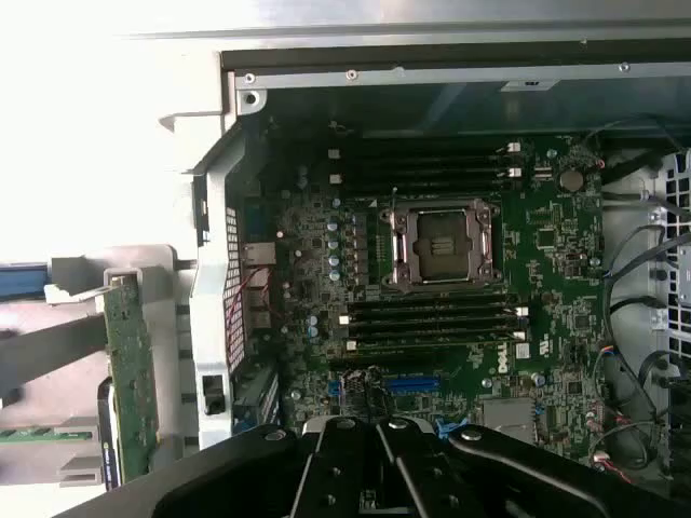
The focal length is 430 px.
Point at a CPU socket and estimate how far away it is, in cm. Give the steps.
Location: (443, 237)
Endpoints: (393, 246), (490, 243)
Apparent size = √((490 − 393)² + (246 − 243)²) = 97 px
True size ≈ 8.2 cm
Distance from the camera = focal length × true size / apparent size = 430 × 8.2 / 97 = 36.4 cm
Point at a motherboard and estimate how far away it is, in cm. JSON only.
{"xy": [425, 286], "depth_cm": 35.8}
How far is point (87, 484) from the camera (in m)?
0.349
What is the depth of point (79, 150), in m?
0.368
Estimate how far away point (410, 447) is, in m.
0.096
